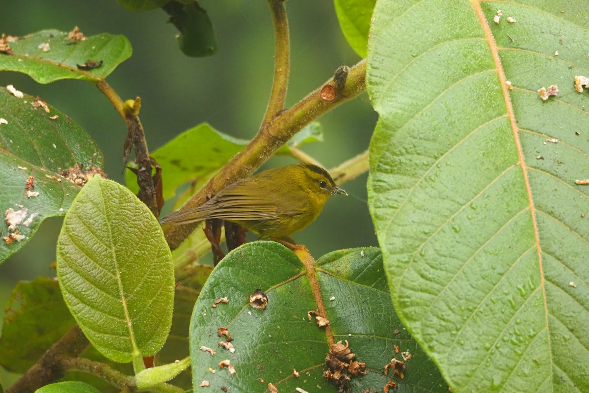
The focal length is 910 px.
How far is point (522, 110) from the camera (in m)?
0.421
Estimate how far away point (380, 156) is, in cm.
40.6
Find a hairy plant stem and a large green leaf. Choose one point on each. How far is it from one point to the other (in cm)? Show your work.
Hairy plant stem: pixel (270, 145), depth: about 49.7 cm
Large green leaf: pixel (206, 155), depth: about 62.6 cm
Difference in the image plane: about 4.7 cm
Depth difference = 62.6 - 49.7 = 12.9 cm
Total distance = sqrt(difference in the image plane^2 + depth difference^2) = sqrt(4.7^2 + 12.9^2) = 13.7 cm
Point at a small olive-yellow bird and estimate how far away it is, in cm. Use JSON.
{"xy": [268, 201], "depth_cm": 62.5}
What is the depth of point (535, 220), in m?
0.401
